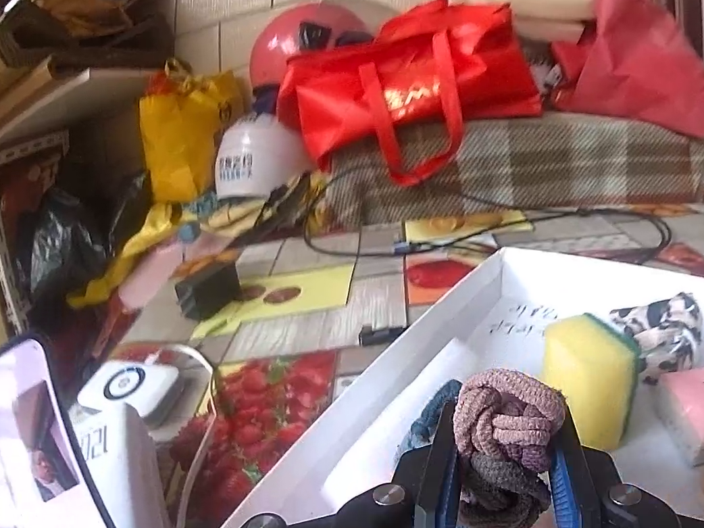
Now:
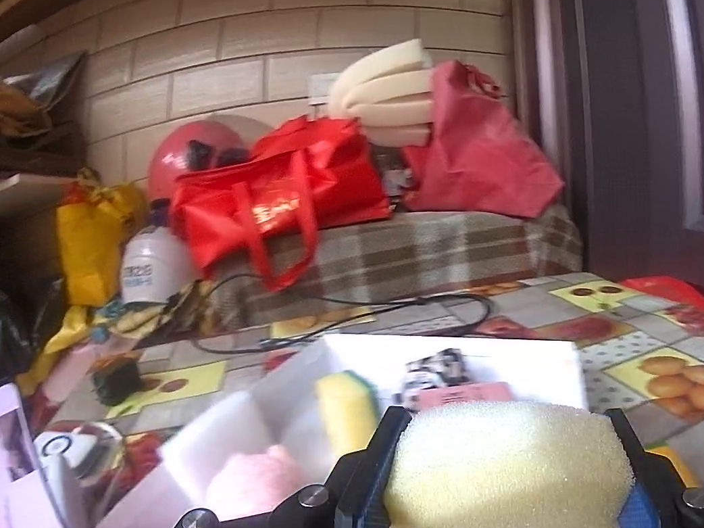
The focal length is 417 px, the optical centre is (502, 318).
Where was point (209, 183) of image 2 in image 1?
[327, 65]
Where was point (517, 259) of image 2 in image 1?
[680, 179]
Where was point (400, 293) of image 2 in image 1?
[548, 199]
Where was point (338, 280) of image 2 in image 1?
[480, 179]
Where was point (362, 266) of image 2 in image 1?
[509, 165]
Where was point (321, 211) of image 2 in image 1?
[466, 99]
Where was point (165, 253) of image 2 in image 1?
[269, 142]
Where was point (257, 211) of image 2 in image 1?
[388, 96]
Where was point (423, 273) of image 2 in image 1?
[576, 180]
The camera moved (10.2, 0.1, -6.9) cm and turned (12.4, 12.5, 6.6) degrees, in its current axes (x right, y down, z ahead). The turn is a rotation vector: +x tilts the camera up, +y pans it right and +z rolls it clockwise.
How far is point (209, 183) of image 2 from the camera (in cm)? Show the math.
Match in image 1: (327, 65)
Lens distortion: too large to triangulate
Depth by eye ≈ 57.5 cm
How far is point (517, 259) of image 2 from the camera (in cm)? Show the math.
Match in image 1: (680, 179)
Lens distortion: too large to triangulate
Depth by eye ≈ 80.0 cm
